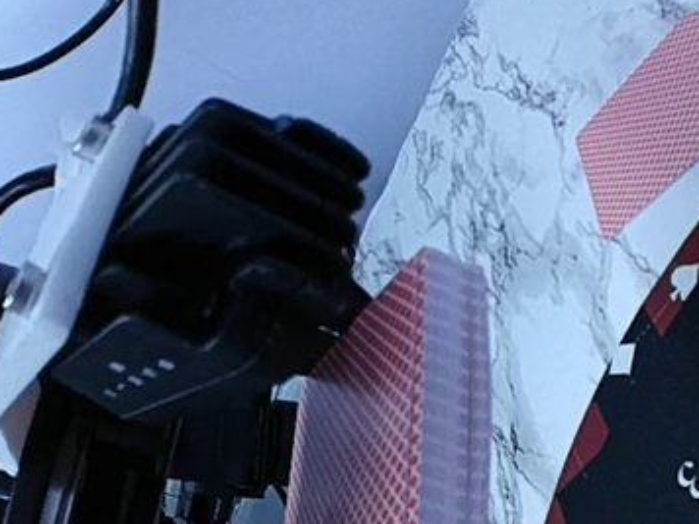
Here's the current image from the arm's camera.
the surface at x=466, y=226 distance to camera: 401 mm
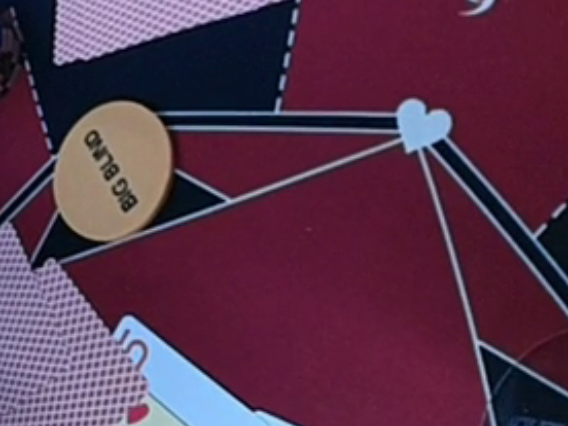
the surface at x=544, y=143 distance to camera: 188 mm
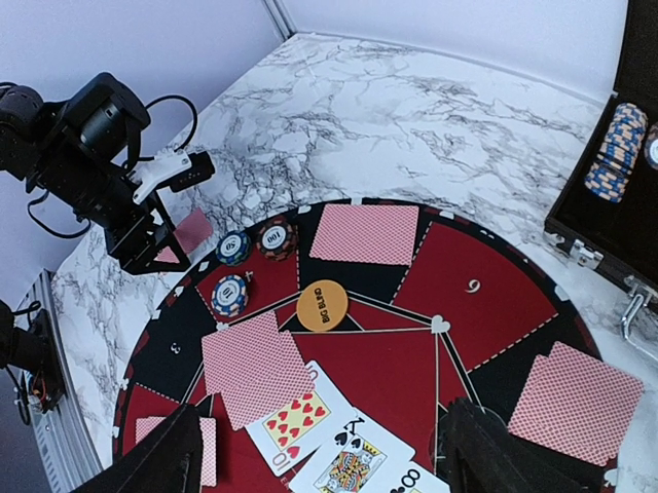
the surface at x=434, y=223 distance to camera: 318 mm
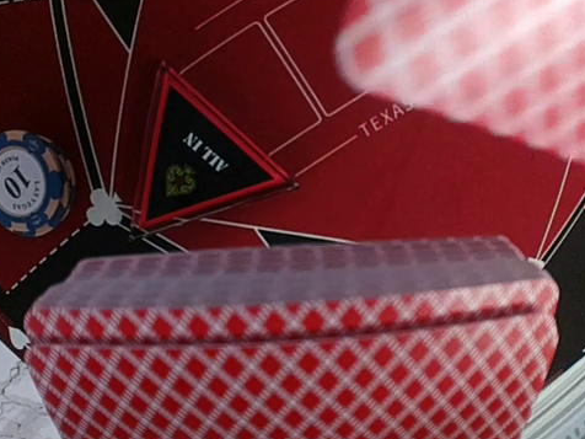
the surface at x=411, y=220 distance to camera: 173 mm
